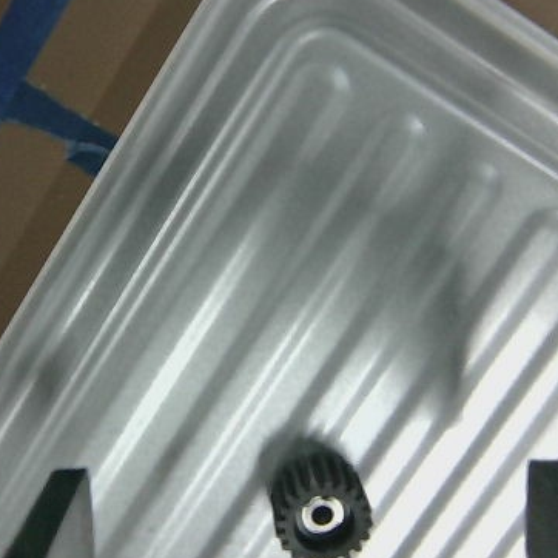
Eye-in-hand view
Depth aside, aligning with the small black bearing gear at (321, 510) needs a move of 0.3 centimetres to the right and 0.5 centimetres down.
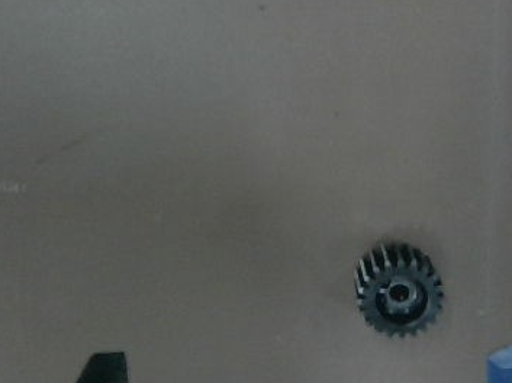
Depth aside, aligning with the small black bearing gear at (398, 286) needs a move of 2.0 centimetres to the right and 1.3 centimetres up.
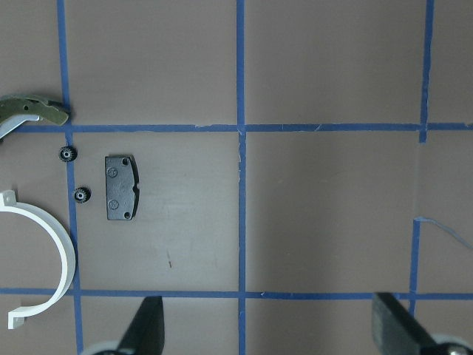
Depth aside, aligning with the small black bearing gear at (68, 153) needs a move of 24.4 centimetres to the left and 5.9 centimetres up.
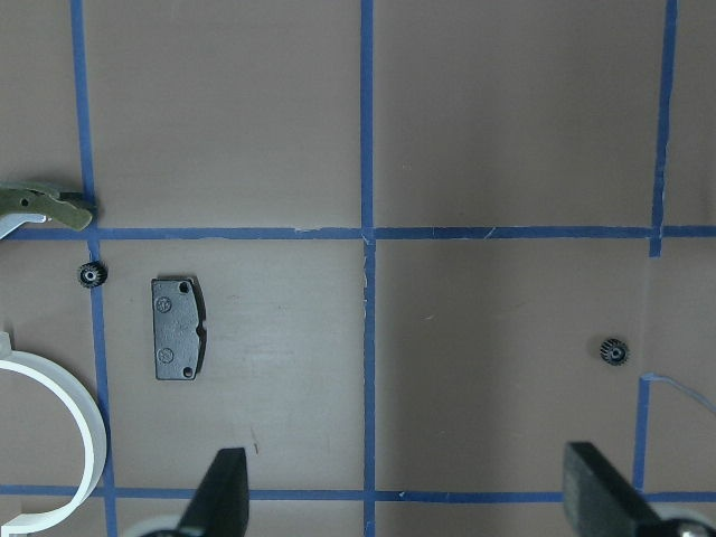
Depth aside, aligning with the small black bearing gear at (93, 273) needs a move of 24.1 centimetres to the left and 2.5 centimetres up.
